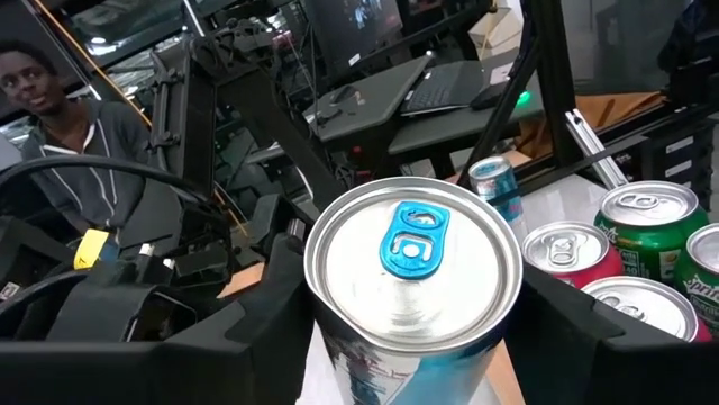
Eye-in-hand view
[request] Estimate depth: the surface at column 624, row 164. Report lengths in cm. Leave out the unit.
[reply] 60.8
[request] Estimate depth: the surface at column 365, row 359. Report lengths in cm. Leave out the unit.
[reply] 8.2
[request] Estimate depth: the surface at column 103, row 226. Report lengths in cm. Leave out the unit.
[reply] 154.5
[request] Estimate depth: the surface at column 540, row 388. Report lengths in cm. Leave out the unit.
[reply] 7.4
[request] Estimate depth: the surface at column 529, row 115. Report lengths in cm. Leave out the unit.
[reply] 75.3
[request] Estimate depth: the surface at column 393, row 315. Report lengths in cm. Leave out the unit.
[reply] 8.2
